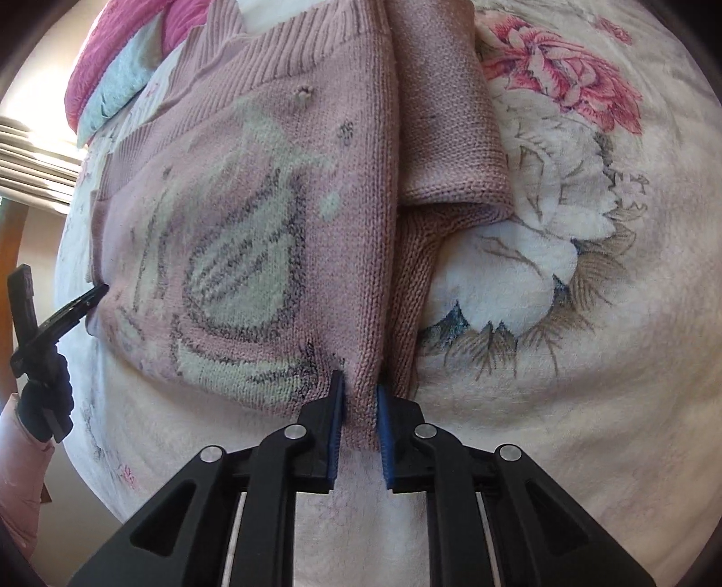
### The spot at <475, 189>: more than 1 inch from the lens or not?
yes

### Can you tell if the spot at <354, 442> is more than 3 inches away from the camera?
yes

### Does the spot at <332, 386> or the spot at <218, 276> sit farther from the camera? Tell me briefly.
Probably the spot at <218, 276>.

